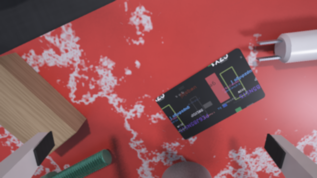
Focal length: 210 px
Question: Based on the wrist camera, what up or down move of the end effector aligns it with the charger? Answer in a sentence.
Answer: The end-effector-frame vertical offset from the gripper line to the charger comes out to 3.5cm up.

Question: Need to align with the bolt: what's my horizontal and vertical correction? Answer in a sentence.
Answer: Getting the TCP in line with the bolt takes 7.3cm to the left and 8.2cm down.

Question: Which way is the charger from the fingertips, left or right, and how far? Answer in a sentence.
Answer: To be in line with the charger, the fingertips should slide 9.7cm to the right.

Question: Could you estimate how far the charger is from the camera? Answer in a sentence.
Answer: The charger has a depth from the camera of 15.1cm.

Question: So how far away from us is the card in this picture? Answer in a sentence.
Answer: The card appears at a camera distance of 18.9cm.

